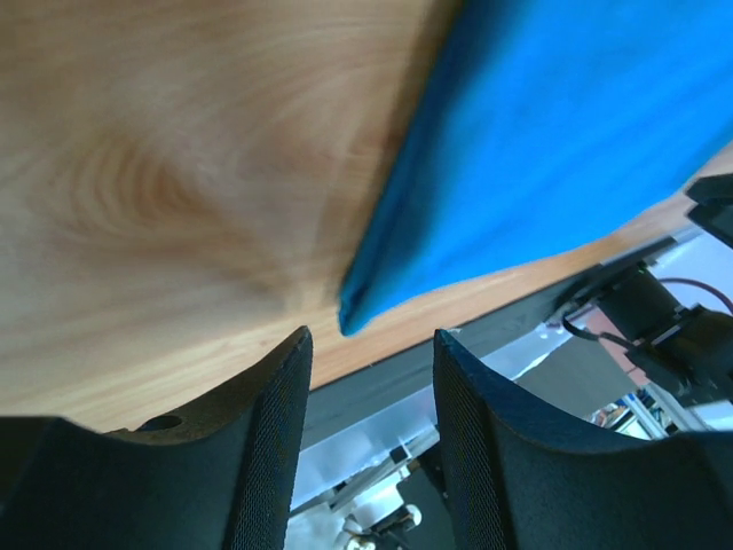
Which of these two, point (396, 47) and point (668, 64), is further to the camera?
point (668, 64)

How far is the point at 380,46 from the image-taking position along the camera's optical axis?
8.5 centimetres

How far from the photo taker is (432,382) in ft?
1.337

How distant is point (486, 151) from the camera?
0.362ft

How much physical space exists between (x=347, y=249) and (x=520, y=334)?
37.0 centimetres

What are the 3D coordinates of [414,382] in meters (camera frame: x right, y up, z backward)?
(0.032, -0.085, -0.365)

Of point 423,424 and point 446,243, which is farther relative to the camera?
point 423,424

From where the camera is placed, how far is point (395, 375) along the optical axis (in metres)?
0.317

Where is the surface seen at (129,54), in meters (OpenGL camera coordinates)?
(-0.035, 0.032, -0.063)

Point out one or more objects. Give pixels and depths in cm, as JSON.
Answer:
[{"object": "teal-blue t-shirt", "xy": [550, 150], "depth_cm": 13.0}]

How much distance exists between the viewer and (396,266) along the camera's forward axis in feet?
0.455

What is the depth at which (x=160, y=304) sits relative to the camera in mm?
115

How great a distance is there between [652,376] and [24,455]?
1.671ft

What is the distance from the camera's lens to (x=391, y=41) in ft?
0.281

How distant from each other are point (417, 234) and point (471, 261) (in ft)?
0.159

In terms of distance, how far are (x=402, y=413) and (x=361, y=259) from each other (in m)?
0.353

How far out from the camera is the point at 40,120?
0.211ft

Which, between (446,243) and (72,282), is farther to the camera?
(446,243)
